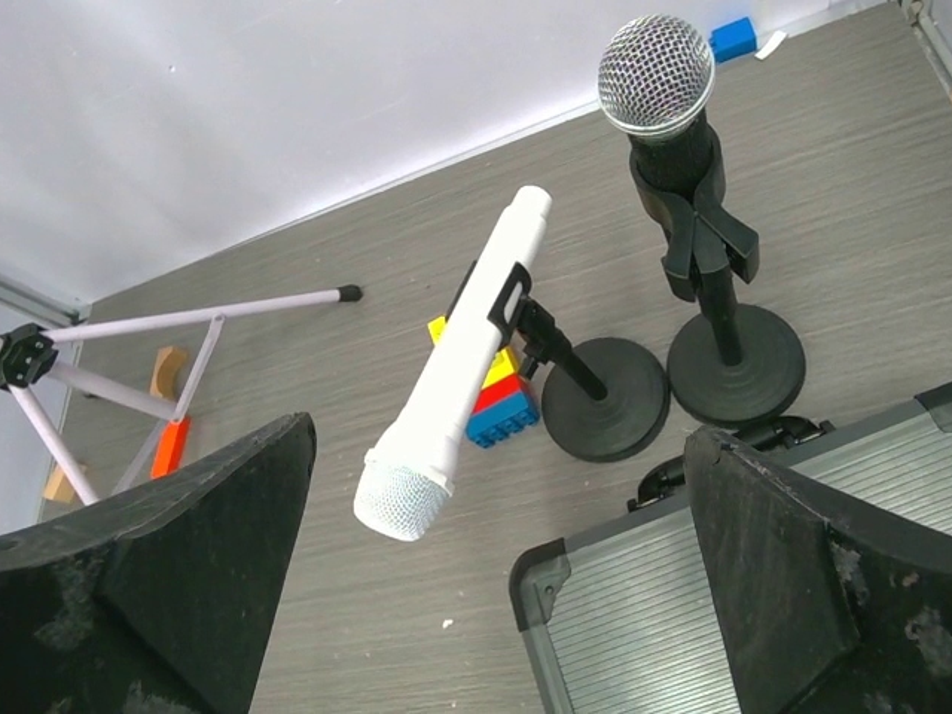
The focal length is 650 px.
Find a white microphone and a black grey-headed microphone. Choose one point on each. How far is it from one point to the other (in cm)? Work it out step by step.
White microphone: at (409, 461), depth ~ 32.0 cm
Black grey-headed microphone: at (655, 81), depth ~ 27.8 cm
Gap across the image ~ 20.5 cm
Depth gap = 32.0 - 27.8 = 4.2 cm
Distance = sqrt(gap across the image**2 + depth gap**2) = sqrt(20.5**2 + 4.2**2) = 20.9 cm
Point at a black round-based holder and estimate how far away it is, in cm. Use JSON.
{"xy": [734, 360], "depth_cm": 51.5}
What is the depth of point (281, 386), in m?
0.74
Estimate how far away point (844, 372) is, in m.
0.51
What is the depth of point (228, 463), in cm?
11.0
